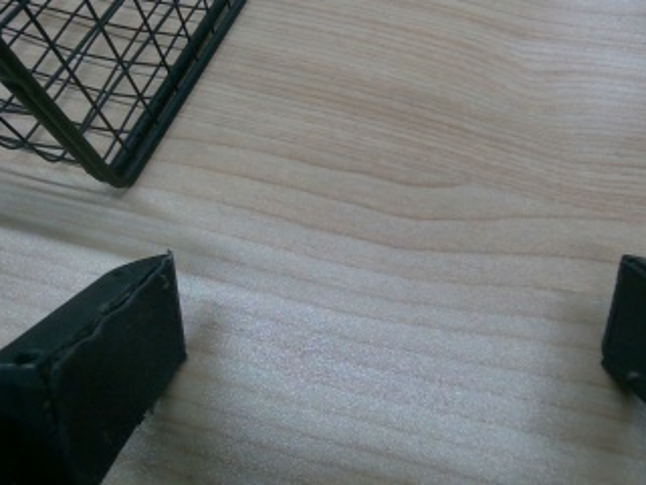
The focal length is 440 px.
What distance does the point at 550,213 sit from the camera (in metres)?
0.106

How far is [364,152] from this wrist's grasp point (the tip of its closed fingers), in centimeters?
3.2

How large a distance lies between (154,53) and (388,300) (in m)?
0.107

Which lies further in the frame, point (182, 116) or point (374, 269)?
point (182, 116)

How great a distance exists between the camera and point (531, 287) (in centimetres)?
9.8

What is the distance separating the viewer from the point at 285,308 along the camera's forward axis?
3.95 inches

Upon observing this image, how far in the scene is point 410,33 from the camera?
0.139m

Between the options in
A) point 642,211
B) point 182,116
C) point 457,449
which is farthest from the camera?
point 182,116

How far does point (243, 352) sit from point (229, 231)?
1.20 inches

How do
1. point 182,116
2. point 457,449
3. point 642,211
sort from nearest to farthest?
point 457,449 → point 642,211 → point 182,116

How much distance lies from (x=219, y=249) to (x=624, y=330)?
0.286 ft

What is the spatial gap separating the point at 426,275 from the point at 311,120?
0.056 meters

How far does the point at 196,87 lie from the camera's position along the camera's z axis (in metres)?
0.133

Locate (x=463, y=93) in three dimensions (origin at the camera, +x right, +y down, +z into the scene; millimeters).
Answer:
(41, -44, 126)

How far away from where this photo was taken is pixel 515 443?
3.31 inches

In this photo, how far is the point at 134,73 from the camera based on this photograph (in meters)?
0.137

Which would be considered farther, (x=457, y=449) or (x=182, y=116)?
(x=182, y=116)

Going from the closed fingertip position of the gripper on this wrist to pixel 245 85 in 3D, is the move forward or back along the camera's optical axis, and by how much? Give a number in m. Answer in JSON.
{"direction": "forward", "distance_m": 0.021}

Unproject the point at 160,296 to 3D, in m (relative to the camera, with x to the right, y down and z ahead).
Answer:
(-0.027, 0.009, 0.076)

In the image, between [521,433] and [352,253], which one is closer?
[521,433]

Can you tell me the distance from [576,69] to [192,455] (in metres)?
0.145

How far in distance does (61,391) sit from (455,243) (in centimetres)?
8.2

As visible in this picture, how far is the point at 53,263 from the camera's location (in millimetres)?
110

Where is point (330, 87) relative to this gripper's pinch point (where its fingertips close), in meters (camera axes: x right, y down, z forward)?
(-0.015, -0.052, 0.019)

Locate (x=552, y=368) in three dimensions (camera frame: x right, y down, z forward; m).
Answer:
(0.049, 0.027, 0.090)

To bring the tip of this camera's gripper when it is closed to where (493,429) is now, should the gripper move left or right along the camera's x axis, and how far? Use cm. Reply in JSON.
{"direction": "right", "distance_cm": 1.7}

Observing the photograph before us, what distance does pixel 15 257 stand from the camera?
0.365 ft
